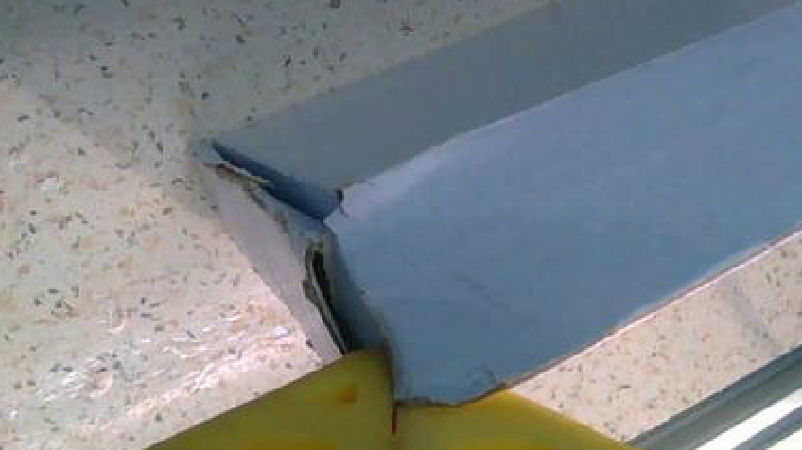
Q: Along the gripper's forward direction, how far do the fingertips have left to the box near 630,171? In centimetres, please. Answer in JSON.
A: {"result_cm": 2.0}
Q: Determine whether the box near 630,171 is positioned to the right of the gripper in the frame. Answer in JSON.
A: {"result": true}
